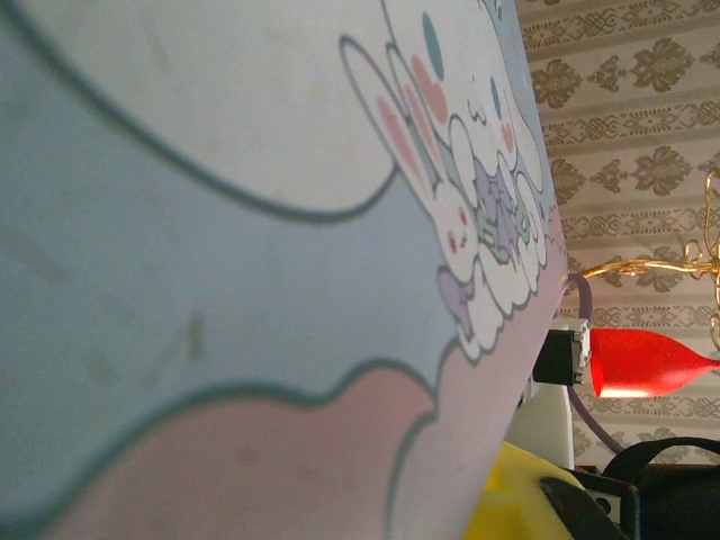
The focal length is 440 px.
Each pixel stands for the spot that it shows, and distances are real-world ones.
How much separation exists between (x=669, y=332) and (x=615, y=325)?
2.85 inches

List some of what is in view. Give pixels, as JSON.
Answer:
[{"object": "cartoon-printed box", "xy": [225, 225]}]

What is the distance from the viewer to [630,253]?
0.641 metres

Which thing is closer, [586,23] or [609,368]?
[609,368]

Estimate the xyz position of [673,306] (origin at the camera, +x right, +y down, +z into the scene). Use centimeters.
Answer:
(45.4, 5.3, 63.7)

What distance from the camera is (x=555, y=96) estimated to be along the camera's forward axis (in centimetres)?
63.4

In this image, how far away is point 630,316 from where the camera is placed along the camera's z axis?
65.8cm

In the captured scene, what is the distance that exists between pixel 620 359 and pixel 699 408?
11.12 inches

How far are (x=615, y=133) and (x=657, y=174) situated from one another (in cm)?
8.2

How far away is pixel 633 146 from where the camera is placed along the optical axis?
614 millimetres

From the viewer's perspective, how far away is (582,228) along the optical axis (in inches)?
25.78

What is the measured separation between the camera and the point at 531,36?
0.629m

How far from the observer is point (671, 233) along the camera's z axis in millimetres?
620

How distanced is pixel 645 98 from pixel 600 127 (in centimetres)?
6.4

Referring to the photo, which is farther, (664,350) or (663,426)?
(663,426)

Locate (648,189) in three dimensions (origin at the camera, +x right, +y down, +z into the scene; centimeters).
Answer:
(40.5, -11.6, 61.8)

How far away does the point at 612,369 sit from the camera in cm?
49.7
